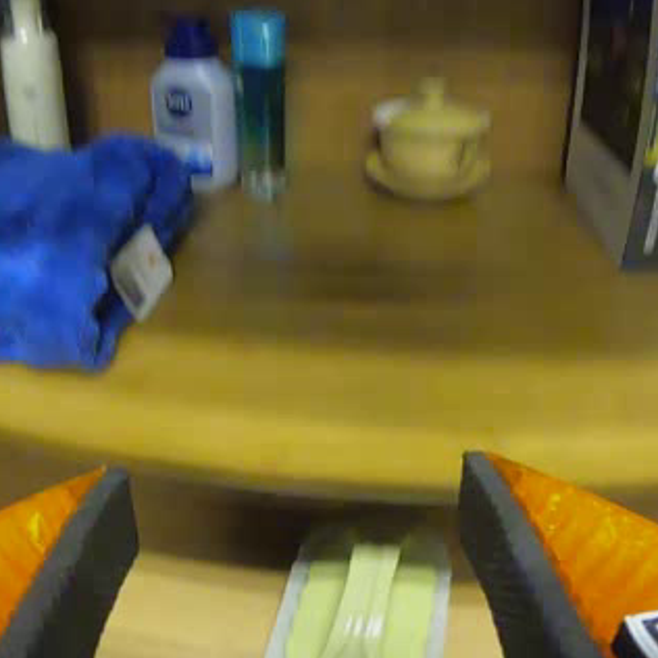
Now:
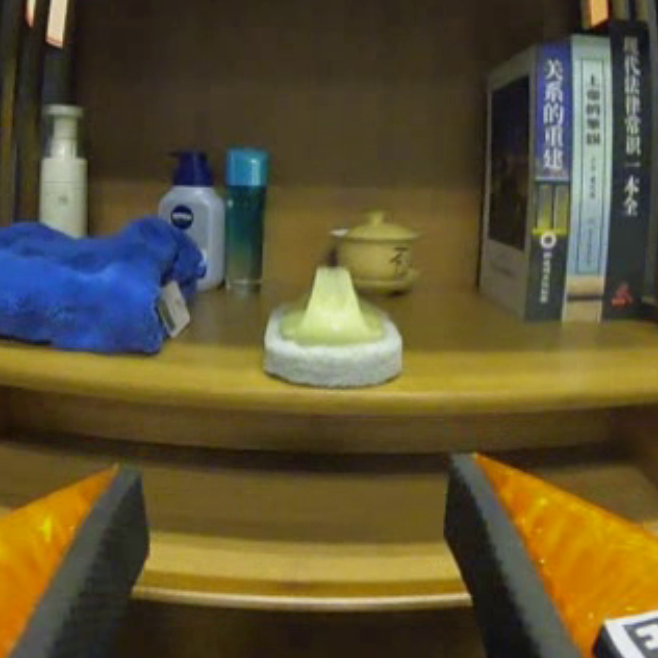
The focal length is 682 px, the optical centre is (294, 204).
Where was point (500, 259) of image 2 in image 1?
[596, 163]
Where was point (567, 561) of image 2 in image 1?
on the gripper
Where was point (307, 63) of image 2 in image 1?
out of view
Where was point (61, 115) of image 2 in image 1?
out of view
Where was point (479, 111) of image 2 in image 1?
out of view
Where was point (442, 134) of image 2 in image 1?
out of view
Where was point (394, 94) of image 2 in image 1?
out of view
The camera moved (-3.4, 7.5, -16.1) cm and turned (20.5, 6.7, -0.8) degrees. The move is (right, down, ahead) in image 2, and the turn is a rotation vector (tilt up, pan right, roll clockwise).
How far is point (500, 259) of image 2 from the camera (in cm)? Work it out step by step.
Match in image 1: (596, 163)
Lens distortion: too large to triangulate
Depth by eye ~ 60.3 cm
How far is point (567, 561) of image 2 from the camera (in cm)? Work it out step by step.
Match in image 1: it moves with the camera, so can't triangulate
Depth by eye ~ 9.5 cm
